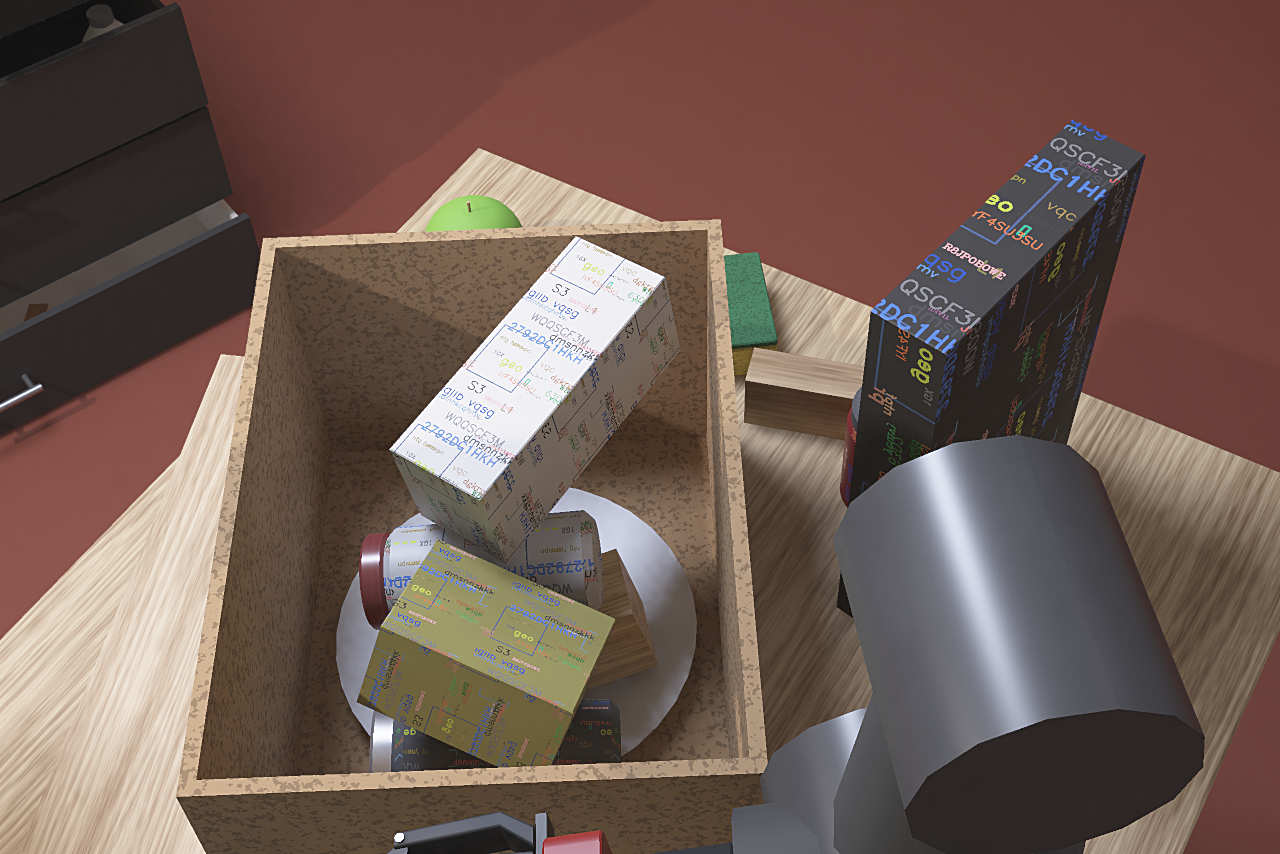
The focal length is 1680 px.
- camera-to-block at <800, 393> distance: 123.7 cm
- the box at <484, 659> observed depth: 92.1 cm
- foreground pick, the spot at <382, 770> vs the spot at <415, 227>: the spot at <382, 770>
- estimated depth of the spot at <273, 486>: 106.2 cm
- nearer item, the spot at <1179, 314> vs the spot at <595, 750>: the spot at <595, 750>
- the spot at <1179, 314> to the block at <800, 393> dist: 123.4 cm
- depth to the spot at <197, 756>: 86.6 cm
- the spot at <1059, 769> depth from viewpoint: 57.8 cm
